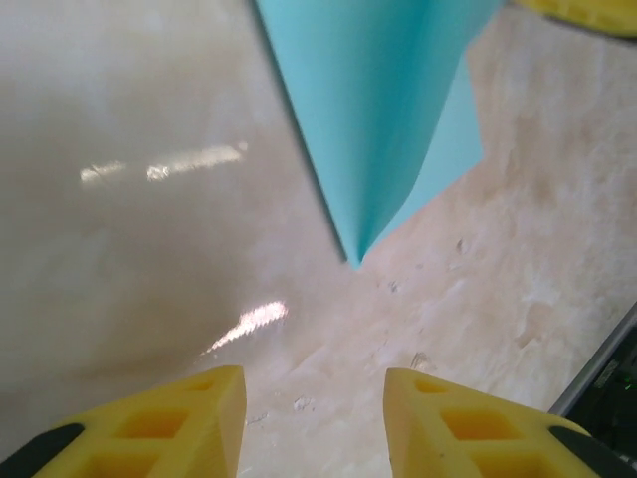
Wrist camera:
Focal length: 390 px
The range from the camera to the turquoise paper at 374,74 is 0.14 m.
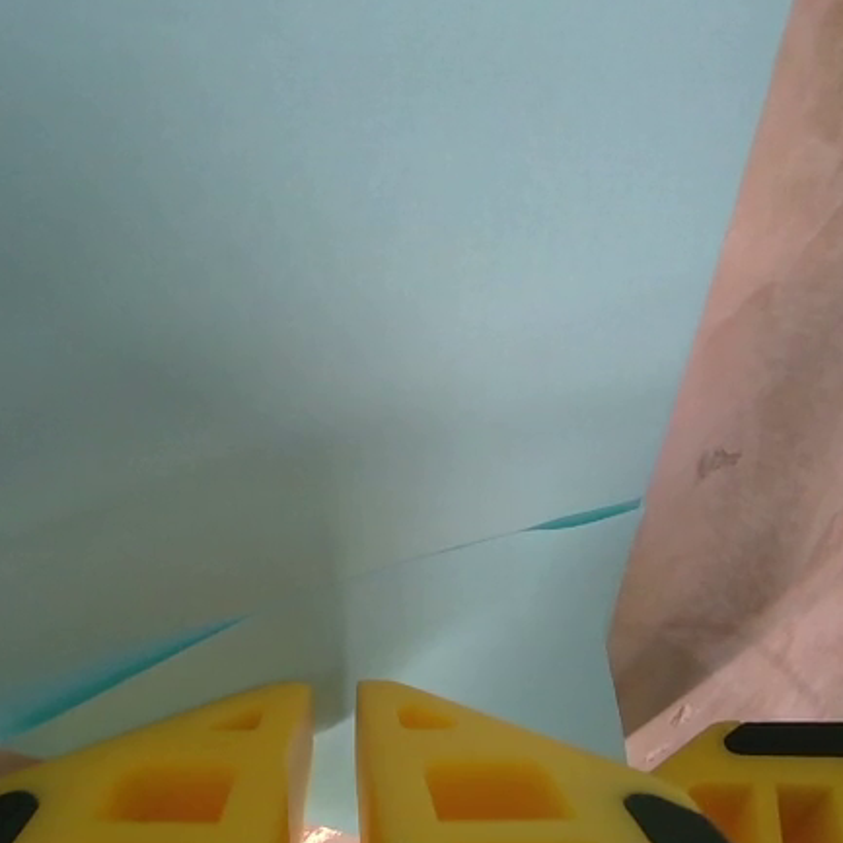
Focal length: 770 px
The range from the camera to the paper at 254,283 is 0.07 m.
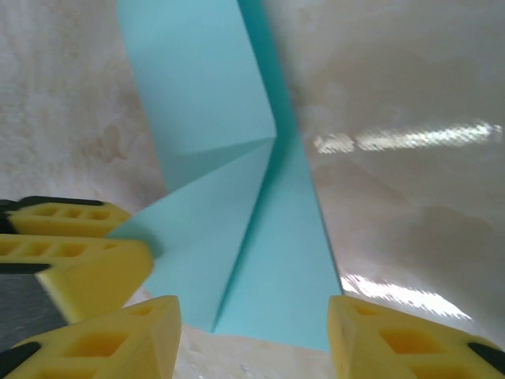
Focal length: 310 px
The range from the camera to the paper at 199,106 is 0.15 m.
